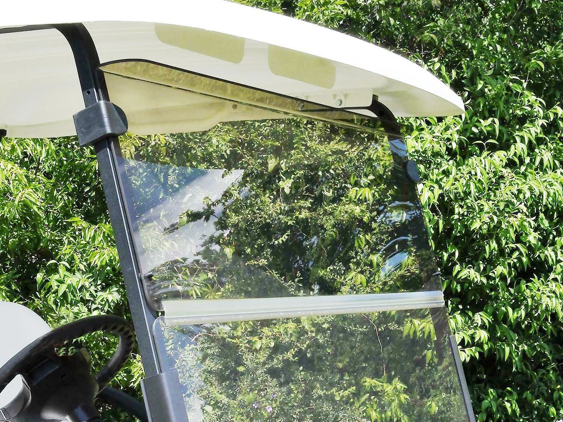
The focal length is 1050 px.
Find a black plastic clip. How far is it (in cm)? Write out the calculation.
Position in the image: (99, 122)
Edge pixels: (76, 130), (124, 114)
Size in the image = sqrt((124 - 76)^2 + (130 - 114)^2) = 51 px
Physical size: about 8.8 cm
Distance from the camera = focal length * physical size / size in the image = 1050 * 8.8 / 51 = 181.2 cm
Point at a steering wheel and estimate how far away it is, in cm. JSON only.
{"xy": [51, 379], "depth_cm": 222.0}
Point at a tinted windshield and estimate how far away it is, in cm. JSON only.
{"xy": [303, 329], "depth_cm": 200.9}
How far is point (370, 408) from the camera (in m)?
2.10
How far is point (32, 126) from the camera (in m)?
3.19
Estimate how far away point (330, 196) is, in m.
2.19
